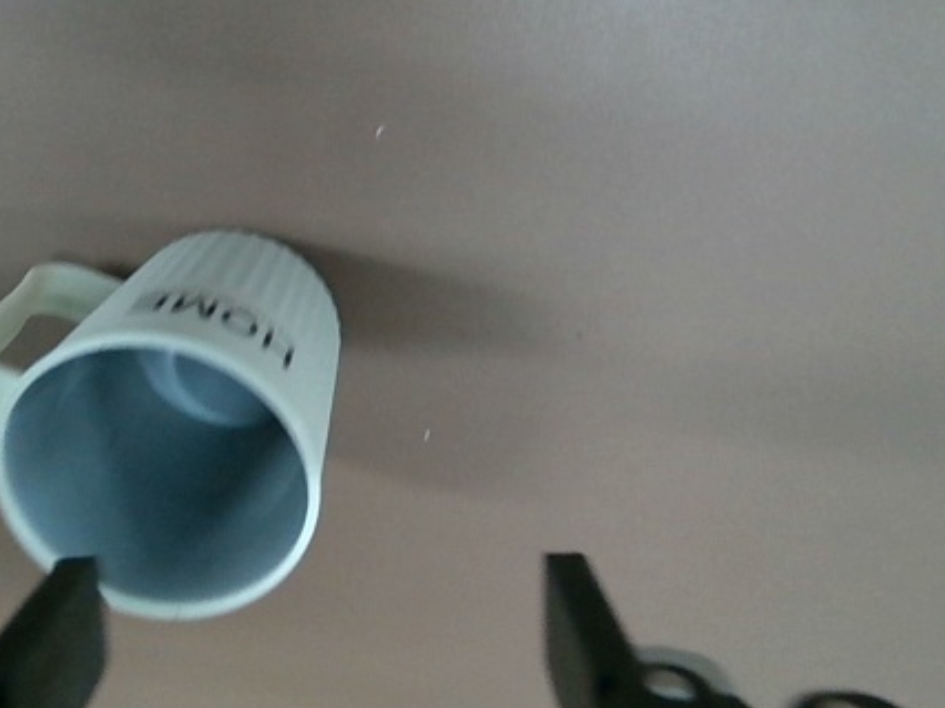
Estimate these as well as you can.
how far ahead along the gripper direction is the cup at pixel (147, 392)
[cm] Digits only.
13.8
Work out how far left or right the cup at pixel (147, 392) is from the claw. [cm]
7.0 left
